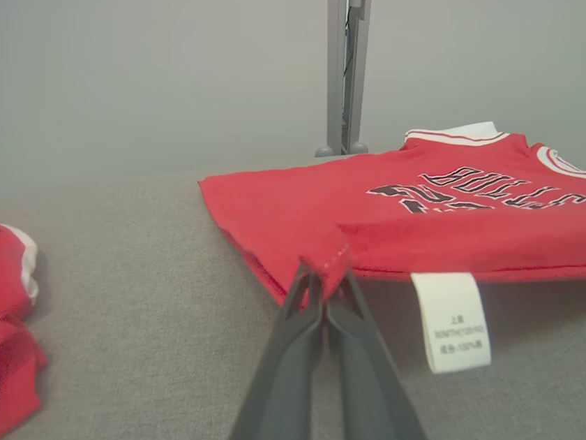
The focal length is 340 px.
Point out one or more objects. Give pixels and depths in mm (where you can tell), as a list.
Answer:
- grey post [335, 66]: 612 mm
- red jersey [441, 218]
- grey table [162, 337]: 234 mm
- white label [452, 320]

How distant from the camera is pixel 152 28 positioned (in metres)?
0.552

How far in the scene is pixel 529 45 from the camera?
594 mm

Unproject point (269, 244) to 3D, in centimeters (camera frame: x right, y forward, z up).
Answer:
(-1.6, 24.7, -1.8)

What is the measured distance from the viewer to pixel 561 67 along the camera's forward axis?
2.036 feet

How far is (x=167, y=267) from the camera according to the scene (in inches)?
11.18

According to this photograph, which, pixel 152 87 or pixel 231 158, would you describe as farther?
pixel 231 158

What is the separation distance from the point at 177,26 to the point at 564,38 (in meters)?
0.692

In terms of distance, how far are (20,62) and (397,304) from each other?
0.684 meters

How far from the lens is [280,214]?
294 mm

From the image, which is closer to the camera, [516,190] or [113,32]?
[516,190]

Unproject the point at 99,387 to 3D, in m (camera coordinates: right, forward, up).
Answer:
(-0.114, 0.213, -0.099)

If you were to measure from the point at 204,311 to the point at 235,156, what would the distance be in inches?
19.98

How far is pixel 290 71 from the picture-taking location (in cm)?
60.9

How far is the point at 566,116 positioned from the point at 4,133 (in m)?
1.120

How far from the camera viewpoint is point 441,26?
1.885 ft

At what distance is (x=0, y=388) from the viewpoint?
20.4cm

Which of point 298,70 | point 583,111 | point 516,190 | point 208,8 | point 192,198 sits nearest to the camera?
point 516,190
